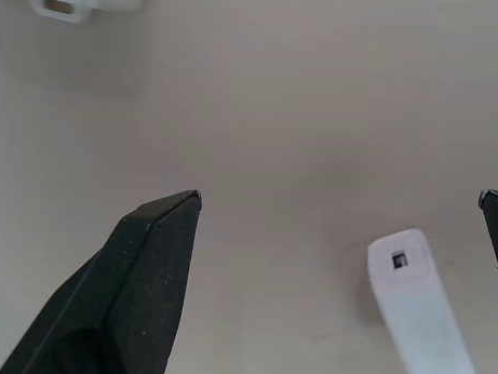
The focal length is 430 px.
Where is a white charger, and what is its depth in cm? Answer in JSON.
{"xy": [420, 325], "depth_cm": 15.0}
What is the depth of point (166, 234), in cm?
8.0
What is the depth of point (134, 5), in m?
0.148
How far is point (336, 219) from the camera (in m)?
0.167
